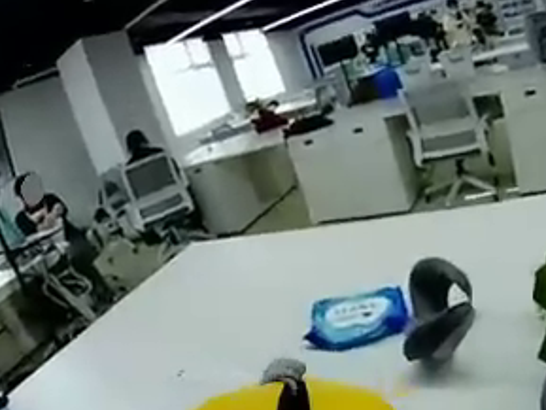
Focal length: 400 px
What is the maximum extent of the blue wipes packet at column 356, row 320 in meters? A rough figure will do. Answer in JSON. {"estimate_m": 0.17}
